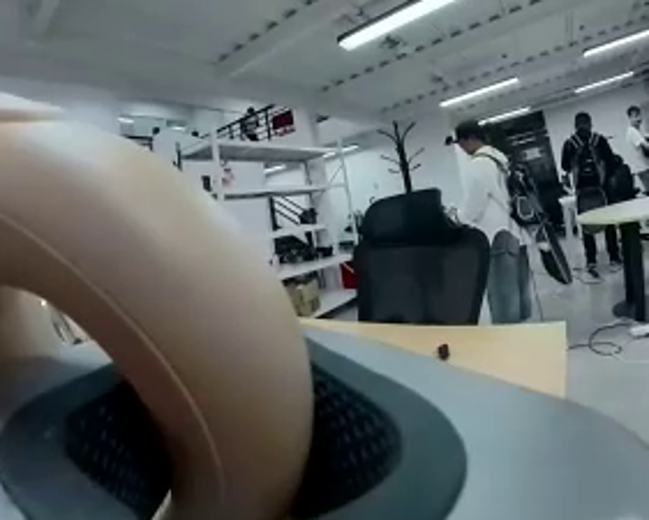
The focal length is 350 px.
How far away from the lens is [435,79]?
339.8 cm

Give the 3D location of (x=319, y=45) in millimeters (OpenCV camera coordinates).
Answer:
(20, -1580, 2297)

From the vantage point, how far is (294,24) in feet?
5.916

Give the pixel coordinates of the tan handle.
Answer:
[132,273]

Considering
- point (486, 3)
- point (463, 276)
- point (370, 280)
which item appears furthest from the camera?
point (486, 3)

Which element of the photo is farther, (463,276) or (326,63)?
(326,63)

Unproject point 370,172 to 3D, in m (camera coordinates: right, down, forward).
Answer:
(0.517, -0.927, 3.751)

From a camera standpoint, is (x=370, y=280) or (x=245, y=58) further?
(x=245, y=58)

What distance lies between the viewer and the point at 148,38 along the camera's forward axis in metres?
1.669

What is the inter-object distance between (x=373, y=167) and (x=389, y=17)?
211.5 cm

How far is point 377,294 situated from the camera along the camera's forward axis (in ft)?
3.006

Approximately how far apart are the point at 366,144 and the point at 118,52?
8.944 ft

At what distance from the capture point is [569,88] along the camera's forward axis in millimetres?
3287

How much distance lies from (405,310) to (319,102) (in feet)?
9.213

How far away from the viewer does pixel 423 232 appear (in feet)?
2.649

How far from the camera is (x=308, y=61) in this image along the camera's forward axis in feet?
8.322

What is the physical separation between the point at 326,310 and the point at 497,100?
3.003 meters

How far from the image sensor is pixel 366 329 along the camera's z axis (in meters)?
0.802
